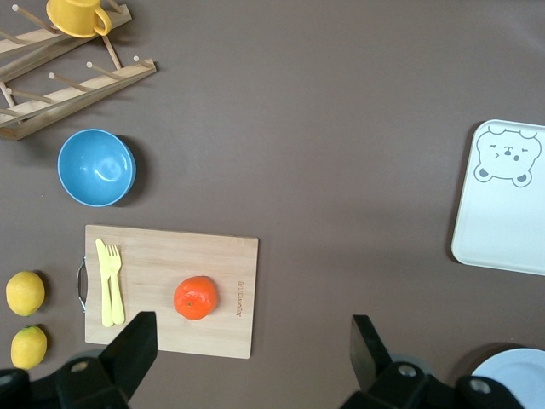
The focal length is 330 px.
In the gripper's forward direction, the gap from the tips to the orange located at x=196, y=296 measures 40.2 cm.
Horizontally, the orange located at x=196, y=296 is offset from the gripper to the left.
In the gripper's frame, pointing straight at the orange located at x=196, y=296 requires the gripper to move down.
